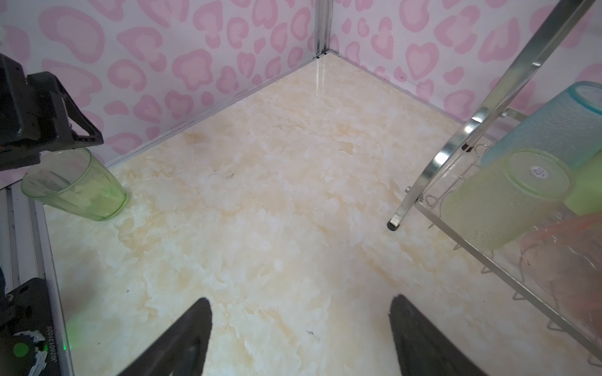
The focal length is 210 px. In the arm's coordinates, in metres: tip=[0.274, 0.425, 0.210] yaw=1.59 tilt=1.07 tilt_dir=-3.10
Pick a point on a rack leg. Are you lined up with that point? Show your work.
Rack leg: at (394, 225)
Spot straight below the gripper: (304, 330)
Offset right in the picture ≈ 0.136 m
Offset up in the picture ≈ 0.122 m
Picture right, in the arm's axes = (cos(yaw), sin(yaw)) = (cos(1.59), sin(1.59)) = (-0.019, 1.000)
Picture up, in the arm's axes = (-sin(yaw), cos(yaw)) = (-1.000, -0.019)
Move = offset right · picture right + offset up · picture up = 0.136 · (-0.019, 1.000) + 0.122 · (-1.000, -0.019) = (-0.125, 0.134) m
Target = tip + move = (0.274, 0.425) + (-0.125, 0.134) = (0.149, 0.559) m
Distance to move = √((-0.125)² + 0.134²) = 0.183 m
Lined up (within 0.02 m)? 0.183 ≥ 0.02, so no
